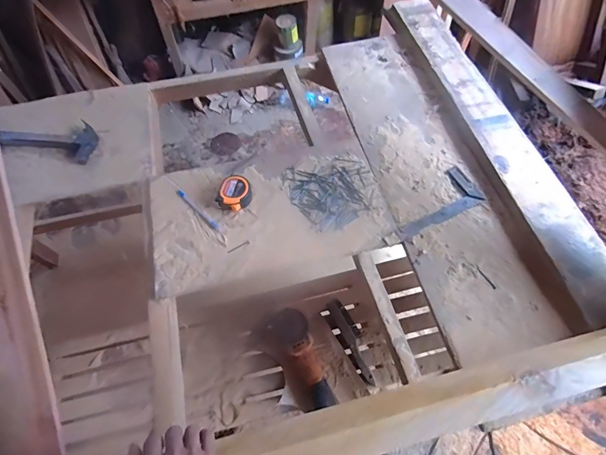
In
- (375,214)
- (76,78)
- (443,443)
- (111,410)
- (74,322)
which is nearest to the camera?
(375,214)

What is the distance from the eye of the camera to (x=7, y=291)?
486 millimetres

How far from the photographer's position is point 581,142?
183.9 cm

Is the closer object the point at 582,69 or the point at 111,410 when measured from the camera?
the point at 111,410

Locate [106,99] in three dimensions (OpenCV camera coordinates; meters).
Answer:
(-0.537, -0.349, 0.923)

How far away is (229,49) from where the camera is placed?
2.010 meters

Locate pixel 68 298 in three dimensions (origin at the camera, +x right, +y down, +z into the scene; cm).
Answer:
(-113.6, 34.5, 161.9)

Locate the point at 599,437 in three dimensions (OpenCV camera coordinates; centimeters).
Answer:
(108.6, 76.8, 124.9)

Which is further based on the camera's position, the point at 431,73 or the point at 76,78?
the point at 76,78

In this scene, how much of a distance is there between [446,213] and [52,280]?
5.706 ft

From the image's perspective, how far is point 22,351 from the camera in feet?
1.622

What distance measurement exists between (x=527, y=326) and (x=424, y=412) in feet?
1.030

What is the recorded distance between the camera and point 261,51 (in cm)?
205.1

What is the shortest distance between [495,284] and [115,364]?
978mm

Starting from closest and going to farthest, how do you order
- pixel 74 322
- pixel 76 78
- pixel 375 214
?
pixel 375 214 → pixel 74 322 → pixel 76 78

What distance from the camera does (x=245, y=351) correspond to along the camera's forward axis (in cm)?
96.6

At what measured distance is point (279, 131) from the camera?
6.285ft

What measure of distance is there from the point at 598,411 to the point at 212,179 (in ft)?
5.309

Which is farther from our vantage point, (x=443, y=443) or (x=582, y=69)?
(x=582, y=69)

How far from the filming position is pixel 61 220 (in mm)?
1370

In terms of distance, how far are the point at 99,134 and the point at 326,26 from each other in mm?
1670

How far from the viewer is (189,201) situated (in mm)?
760

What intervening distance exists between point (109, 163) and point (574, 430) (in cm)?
178.7
